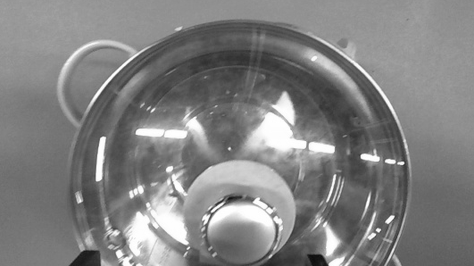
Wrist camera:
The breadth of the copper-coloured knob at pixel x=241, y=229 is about 37 millimetres.
